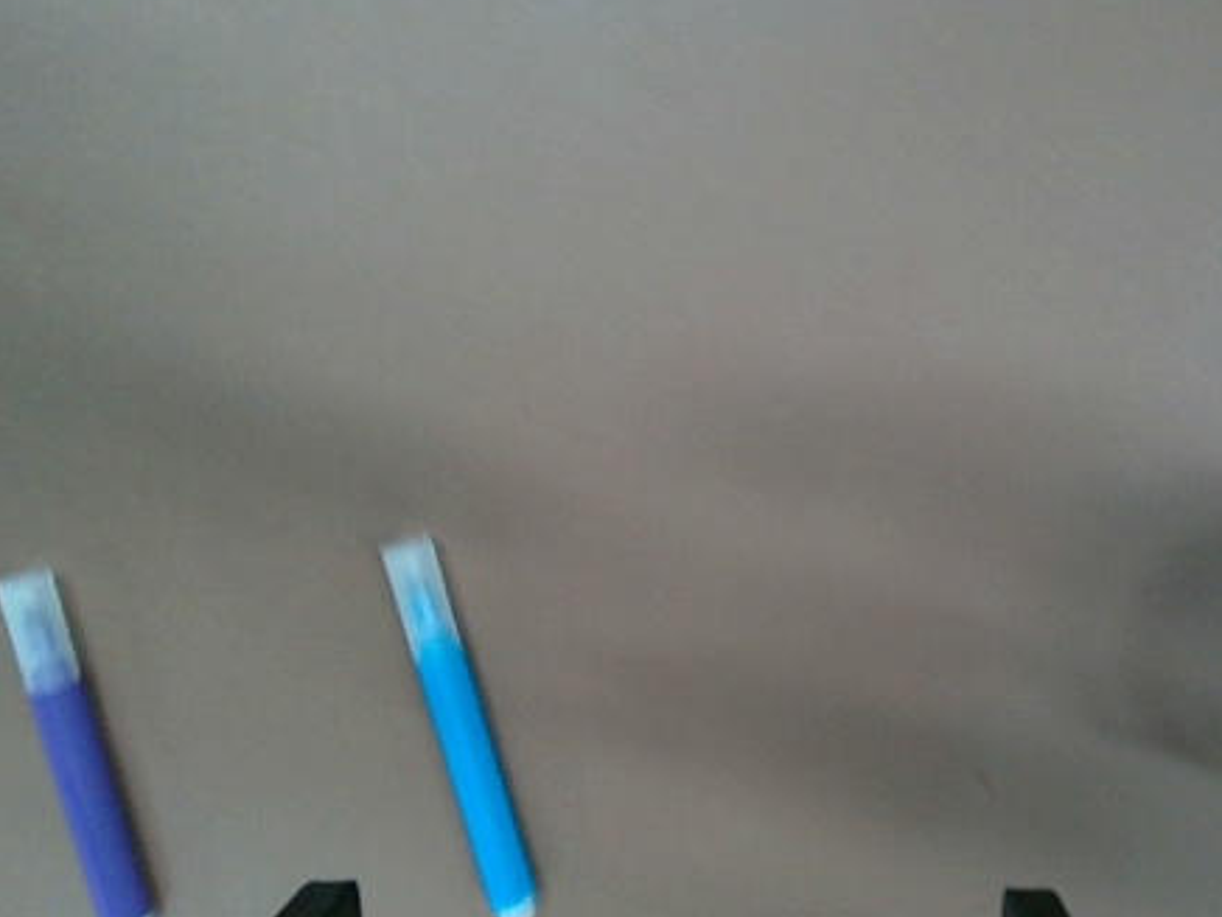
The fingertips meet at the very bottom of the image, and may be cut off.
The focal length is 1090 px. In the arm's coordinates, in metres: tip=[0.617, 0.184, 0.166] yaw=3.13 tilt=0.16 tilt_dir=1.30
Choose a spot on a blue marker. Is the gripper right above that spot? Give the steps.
Blue marker: at (413, 570)
Where the gripper would land: (747, 566)
Error right in the image ≈ -0.102 m
Error up in the image ≈ 0.000 m
Image right, in the arm's axes = (cos(yaw), sin(yaw)) = (cos(3.13), sin(3.13)) = (-1.000, 0.012)
Image up, in the arm's axes = (-sin(yaw), cos(yaw)) = (-0.012, -1.000)
Move = error right × image right + error up × image up = -0.102 × (-1.000, 0.012) + 0.000 × (-0.012, -1.000) = (0.102, -0.001) m
New position = tip + move = (0.617, 0.184) + (0.102, -0.001) = (0.719, 0.183) m
Length of the move = √(0.102² + (-0.001)²) = 0.102 m
Lined up (within 0.02 m)? 0.102 ≥ 0.02, so no
